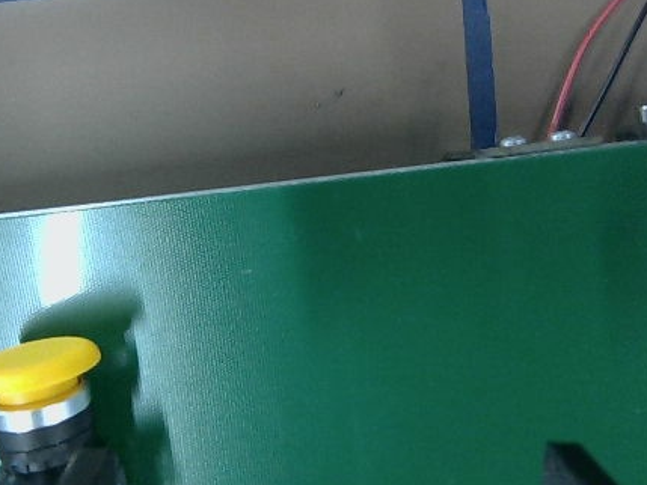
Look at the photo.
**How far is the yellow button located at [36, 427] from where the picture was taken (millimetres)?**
207 millimetres

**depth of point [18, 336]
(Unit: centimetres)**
22.2 centimetres

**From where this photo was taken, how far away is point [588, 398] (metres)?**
0.218 metres

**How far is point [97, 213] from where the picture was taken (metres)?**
0.216 metres

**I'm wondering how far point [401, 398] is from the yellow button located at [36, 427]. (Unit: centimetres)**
11.0 centimetres

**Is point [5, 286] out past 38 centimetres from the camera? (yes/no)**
no

